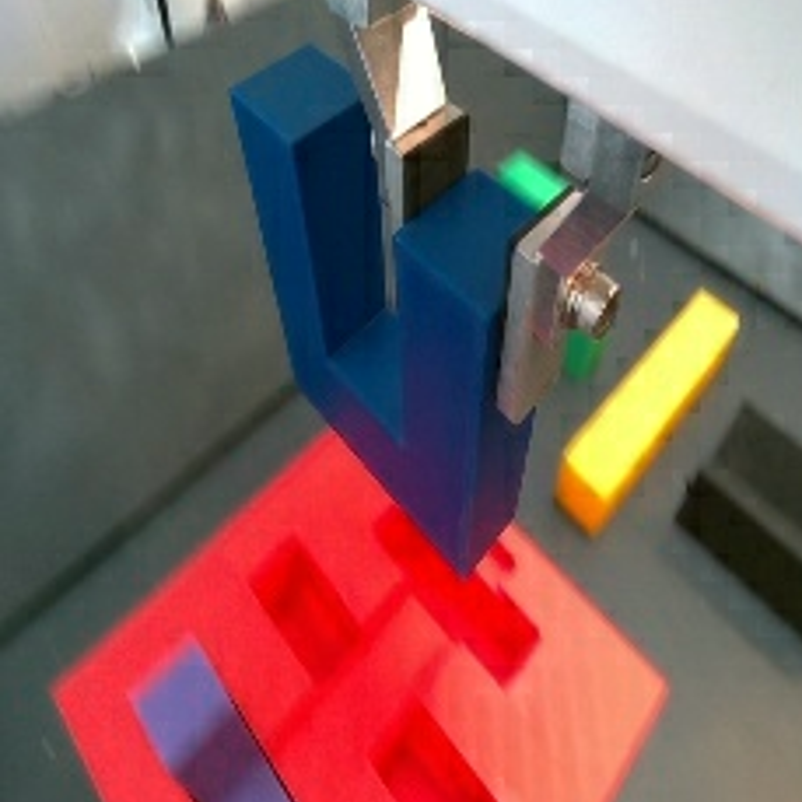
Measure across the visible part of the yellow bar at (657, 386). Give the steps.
True size ~ 20.4 cm
Endpoints: (568, 509), (719, 302)
Size in pixels = sqrt((719 - 568)**2 + (509 - 302)**2) = 256 px
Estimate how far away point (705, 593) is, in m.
0.380
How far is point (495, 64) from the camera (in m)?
0.558
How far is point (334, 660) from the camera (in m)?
0.334
